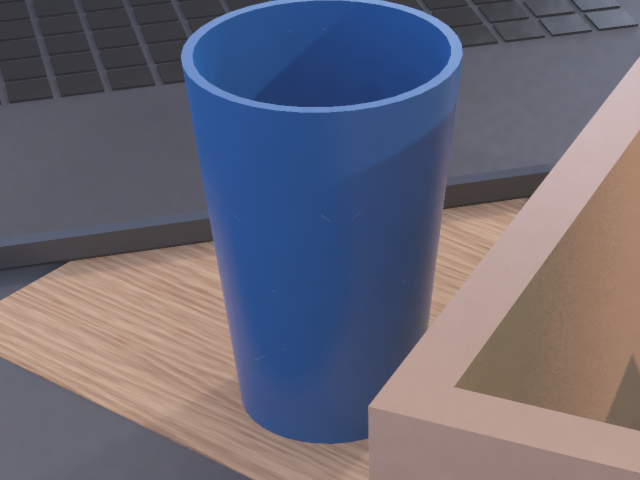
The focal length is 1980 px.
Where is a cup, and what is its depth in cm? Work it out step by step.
Pixel: (323, 196)
Endpoints: (210, 222), (440, 222)
Size in pixels = 440 − 210 = 230 px
Physical size ≈ 6.2 cm
Distance from the camera = focal length × physical size / size in pixels = 1980 × 6.2 / 230 = 53.4 cm
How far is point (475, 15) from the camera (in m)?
0.779
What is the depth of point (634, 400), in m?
0.500
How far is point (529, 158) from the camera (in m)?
0.674
